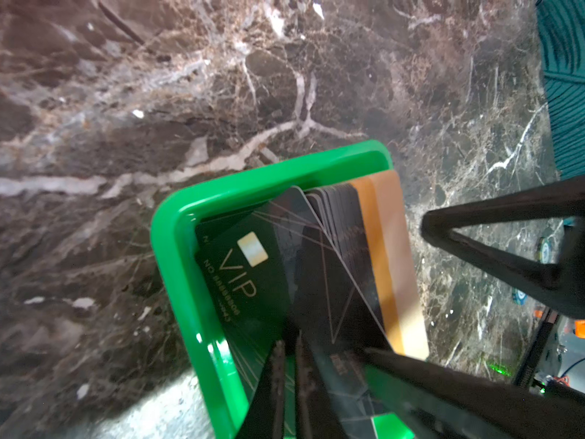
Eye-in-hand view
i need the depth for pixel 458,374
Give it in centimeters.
Relative to the camera, pixel 458,374 sits at a depth of 6.6 cm.

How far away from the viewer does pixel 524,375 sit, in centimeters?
Pixel 524,375 lies at roughly 30.1 cm from the camera.

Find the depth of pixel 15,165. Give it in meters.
In camera coordinates, pixel 15,165 has a depth of 0.076 m.

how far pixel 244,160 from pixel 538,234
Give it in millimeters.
Between pixel 244,160 and pixel 538,234, the distance is 407 mm.

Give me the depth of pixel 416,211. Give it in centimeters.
Pixel 416,211 has a depth from the camera of 18.9 cm.

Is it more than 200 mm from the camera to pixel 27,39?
No.

